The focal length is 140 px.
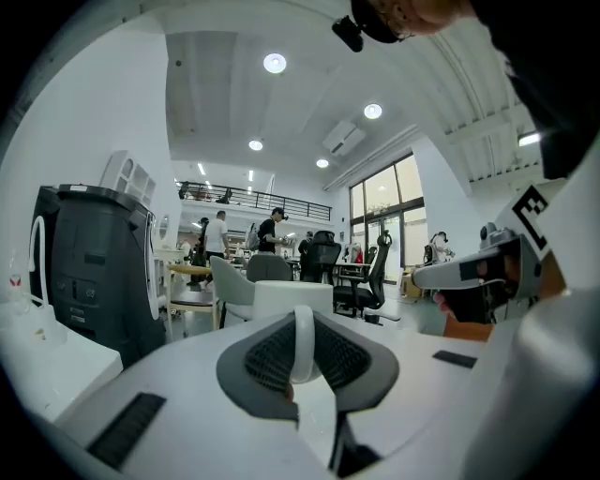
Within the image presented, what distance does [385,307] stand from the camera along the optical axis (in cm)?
217.8

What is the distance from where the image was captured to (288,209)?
642.8cm

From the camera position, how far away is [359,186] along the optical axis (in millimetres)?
5824

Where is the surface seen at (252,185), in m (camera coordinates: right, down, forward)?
(-2.529, -2.933, 6.871)

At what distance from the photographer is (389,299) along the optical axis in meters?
2.736

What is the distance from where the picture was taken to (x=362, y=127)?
3.963m

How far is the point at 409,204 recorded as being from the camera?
3.682 m

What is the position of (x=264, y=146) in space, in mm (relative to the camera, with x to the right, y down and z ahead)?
(-1613, -4204, 5491)

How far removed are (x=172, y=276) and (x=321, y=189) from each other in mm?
6783

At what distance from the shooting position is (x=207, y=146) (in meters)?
4.821

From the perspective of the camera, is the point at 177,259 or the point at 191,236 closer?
the point at 177,259

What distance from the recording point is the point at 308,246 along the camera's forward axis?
1.573 meters

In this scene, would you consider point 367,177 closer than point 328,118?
No

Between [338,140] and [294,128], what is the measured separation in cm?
174.8

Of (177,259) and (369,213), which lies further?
(369,213)

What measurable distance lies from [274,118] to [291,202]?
355.8cm

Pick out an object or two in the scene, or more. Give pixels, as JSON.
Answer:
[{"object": "handle", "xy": [301, 339]}]

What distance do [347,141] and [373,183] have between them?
1957 millimetres
